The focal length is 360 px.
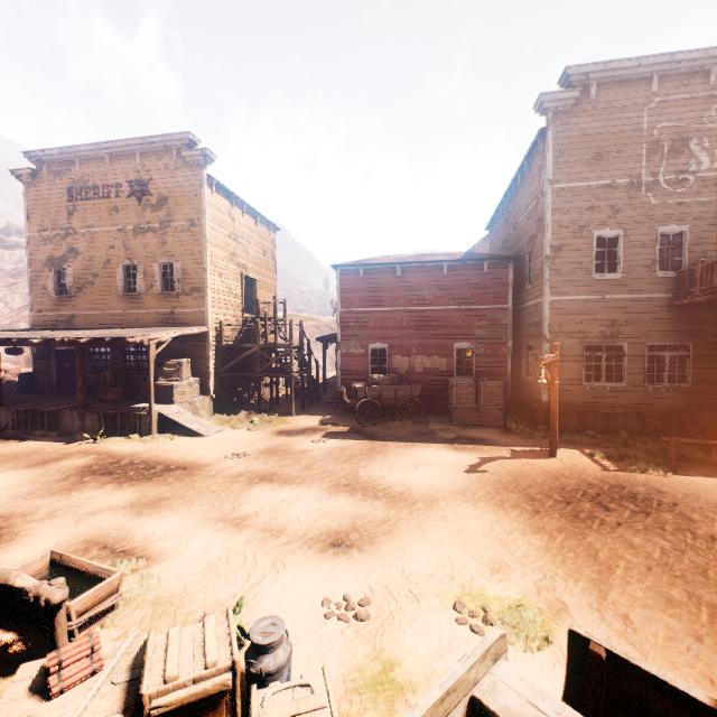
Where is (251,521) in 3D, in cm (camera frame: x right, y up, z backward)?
(-210, -320, -704)

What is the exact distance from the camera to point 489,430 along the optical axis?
13836 millimetres

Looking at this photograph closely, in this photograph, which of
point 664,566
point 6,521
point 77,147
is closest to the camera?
point 664,566

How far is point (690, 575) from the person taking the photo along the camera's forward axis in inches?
211

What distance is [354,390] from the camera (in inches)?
639

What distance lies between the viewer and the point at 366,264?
16953mm

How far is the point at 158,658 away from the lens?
111 inches

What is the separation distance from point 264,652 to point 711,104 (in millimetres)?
18973

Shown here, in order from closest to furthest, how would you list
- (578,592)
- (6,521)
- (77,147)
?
(578,592) → (6,521) → (77,147)

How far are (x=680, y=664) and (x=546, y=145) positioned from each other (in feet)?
48.2

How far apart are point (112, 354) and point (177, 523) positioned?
46.4ft

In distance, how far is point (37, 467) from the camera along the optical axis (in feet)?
33.2

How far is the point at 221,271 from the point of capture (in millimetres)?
17688

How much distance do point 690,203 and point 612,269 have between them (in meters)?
2.91

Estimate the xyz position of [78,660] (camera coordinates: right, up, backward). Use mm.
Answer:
(-2274, -2456, -2916)

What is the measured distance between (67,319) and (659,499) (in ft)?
79.0

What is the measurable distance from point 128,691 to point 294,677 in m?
1.68

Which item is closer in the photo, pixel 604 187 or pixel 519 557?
pixel 519 557

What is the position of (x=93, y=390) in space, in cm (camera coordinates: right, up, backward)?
(-1277, -154, -1728)

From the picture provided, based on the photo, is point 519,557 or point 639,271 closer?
point 519,557

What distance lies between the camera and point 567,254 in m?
13.0

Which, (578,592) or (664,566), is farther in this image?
(664,566)

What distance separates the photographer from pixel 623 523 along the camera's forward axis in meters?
6.84
